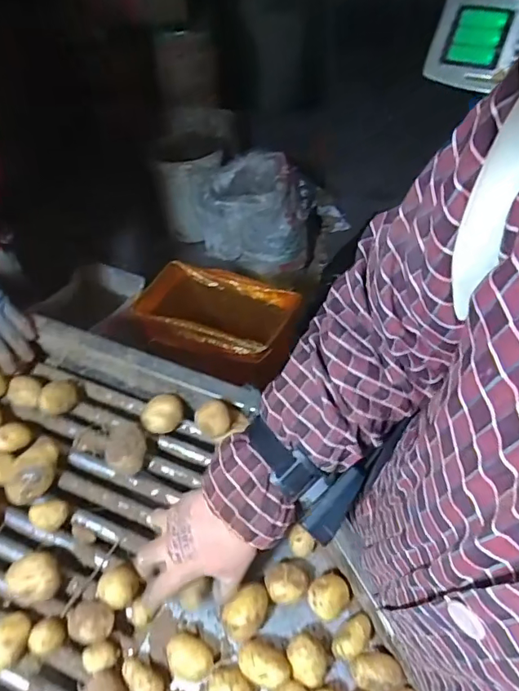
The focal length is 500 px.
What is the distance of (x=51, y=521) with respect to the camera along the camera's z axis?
1.792 ft

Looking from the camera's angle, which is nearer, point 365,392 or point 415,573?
point 415,573

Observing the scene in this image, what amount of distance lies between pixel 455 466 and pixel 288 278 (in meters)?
1.622

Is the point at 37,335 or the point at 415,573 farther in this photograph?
the point at 37,335

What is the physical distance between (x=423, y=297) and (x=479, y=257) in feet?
0.163

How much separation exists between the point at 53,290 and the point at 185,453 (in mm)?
669

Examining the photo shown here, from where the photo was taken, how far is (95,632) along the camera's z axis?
47.5 centimetres

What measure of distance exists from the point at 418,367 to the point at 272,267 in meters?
1.421

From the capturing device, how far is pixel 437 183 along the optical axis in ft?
0.972

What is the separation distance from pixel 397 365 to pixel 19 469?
430mm

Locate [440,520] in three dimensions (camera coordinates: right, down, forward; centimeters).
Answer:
(9.2, 8.9, 25.8)

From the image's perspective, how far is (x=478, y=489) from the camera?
220 mm

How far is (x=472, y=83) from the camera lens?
95.1cm

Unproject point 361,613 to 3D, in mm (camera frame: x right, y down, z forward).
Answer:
(102, 270, 506)

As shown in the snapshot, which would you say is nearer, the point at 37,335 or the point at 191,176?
the point at 37,335

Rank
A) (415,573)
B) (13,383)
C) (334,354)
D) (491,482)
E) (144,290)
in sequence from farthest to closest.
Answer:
1. (144,290)
2. (13,383)
3. (334,354)
4. (415,573)
5. (491,482)

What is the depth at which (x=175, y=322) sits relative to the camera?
95.1 cm

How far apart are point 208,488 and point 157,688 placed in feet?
0.662

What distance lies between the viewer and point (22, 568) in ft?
1.633

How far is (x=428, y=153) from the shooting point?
7.586 ft

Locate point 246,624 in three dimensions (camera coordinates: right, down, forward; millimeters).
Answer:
(-12, 268, 480)

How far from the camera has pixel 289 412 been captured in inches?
16.01

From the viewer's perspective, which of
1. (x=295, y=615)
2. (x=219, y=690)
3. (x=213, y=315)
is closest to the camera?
(x=219, y=690)
